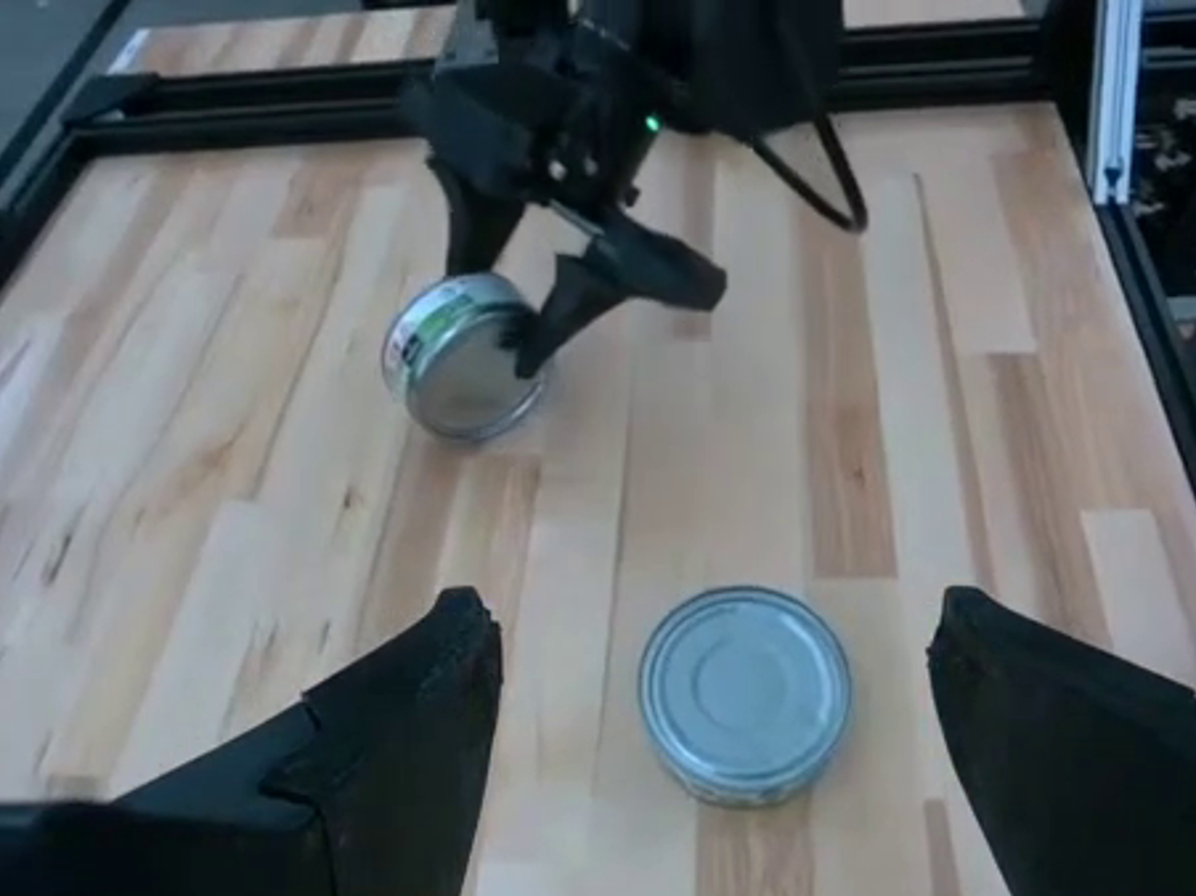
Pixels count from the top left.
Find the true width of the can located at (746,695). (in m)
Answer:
About 0.085 metres, judging by the image.
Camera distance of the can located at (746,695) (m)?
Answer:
Its depth is about 0.345 metres.
